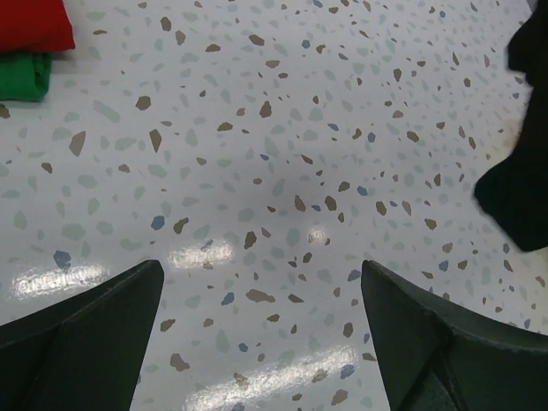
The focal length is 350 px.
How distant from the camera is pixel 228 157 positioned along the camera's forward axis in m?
0.388

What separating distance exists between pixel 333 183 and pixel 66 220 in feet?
0.940

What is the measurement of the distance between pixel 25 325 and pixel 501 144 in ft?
2.095

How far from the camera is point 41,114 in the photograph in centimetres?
33.9

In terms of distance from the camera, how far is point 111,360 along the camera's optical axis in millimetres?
102

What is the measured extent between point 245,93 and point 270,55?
7.2cm

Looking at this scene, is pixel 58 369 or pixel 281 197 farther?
pixel 281 197

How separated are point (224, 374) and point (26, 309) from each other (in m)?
0.181

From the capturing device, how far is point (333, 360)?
359mm

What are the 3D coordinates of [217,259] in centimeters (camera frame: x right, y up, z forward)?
(-5.8, -5.5, 35.2)

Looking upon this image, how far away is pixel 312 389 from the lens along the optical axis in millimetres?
344

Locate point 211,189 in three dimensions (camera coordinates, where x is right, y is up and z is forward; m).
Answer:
(-0.067, 0.017, 0.371)

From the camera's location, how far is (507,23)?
644 millimetres

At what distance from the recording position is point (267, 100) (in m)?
0.425

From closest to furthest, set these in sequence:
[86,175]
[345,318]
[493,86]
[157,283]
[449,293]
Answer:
[157,283]
[86,175]
[345,318]
[449,293]
[493,86]

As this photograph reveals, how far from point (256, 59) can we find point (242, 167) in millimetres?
150

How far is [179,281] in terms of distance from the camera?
1.096 ft

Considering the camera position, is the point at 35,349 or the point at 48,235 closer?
the point at 35,349

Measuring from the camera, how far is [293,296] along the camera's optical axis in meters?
0.365

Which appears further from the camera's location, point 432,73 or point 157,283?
point 432,73

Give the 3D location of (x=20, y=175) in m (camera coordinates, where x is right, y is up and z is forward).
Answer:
(-0.234, 0.027, 0.318)

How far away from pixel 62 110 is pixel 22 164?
0.066 m

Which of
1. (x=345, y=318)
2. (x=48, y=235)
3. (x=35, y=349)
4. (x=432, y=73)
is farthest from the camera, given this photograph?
(x=432, y=73)
